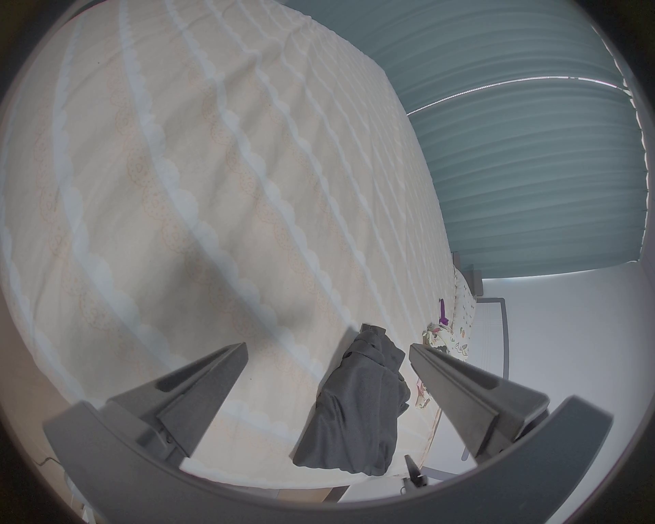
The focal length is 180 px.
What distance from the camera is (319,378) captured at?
0.589 feet

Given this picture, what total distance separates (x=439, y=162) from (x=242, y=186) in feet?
5.117

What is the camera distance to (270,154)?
0.511ft

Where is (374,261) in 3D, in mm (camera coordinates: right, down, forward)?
(80, -1, 285)

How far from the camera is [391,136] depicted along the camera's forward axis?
17.71 inches

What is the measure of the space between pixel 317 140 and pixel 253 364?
264 mm

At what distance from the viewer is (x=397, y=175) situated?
16.69 inches

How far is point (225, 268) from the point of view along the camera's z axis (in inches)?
4.82

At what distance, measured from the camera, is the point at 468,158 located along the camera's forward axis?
38.70 inches

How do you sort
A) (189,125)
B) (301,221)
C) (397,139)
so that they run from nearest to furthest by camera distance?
(189,125)
(301,221)
(397,139)

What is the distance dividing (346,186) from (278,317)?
19.9 cm

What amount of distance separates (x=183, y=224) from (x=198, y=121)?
93mm

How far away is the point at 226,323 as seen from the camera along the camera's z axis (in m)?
0.118

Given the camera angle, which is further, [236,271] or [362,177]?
[362,177]

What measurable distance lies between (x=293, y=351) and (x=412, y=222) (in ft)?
1.529

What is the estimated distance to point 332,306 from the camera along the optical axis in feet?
0.676

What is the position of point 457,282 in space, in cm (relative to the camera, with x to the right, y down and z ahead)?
(102.8, 15.5, 118.2)

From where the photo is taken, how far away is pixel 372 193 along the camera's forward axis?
0.303 meters

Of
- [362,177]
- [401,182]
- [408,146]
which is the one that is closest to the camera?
[362,177]

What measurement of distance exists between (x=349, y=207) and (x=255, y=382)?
0.236 m

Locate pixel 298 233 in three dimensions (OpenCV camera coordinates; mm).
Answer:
(-28, -29, 177)

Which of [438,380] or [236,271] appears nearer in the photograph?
[438,380]

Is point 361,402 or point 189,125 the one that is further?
point 361,402
